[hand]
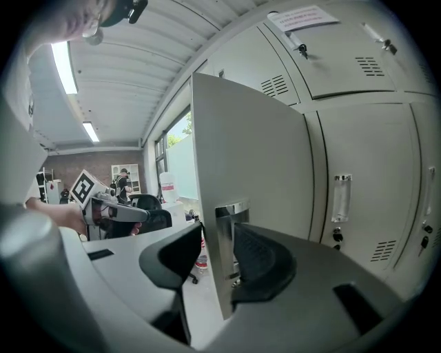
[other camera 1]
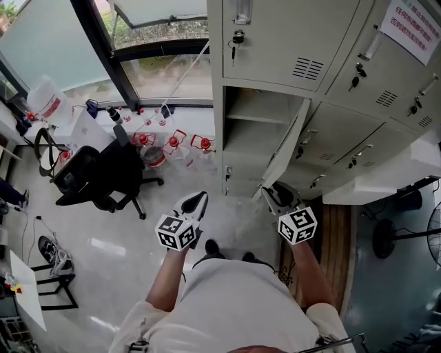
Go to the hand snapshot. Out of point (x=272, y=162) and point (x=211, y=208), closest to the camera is point (x=211, y=208).
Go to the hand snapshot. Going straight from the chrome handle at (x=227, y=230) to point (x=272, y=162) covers 97 millimetres.
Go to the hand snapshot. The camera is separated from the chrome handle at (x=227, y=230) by 103 millimetres.
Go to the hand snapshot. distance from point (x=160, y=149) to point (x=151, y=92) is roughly 1991 millimetres
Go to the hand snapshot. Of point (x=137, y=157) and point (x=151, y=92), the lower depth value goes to point (x=151, y=92).
